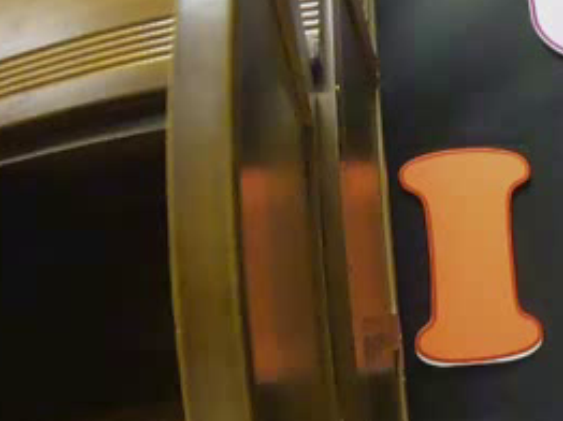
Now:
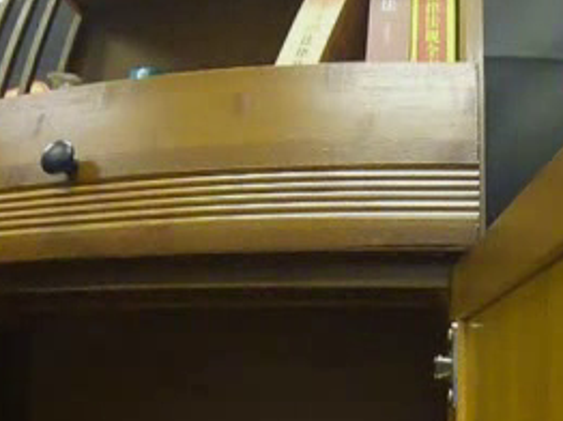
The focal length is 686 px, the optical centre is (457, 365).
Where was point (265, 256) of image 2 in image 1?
[113, 108]
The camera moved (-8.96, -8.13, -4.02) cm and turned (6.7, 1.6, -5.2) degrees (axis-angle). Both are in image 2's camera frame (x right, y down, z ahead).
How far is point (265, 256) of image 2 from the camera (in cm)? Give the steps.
Same point in image 1: (113, 108)
Lens distortion: too large to triangulate
Depth ~ 42.4 cm
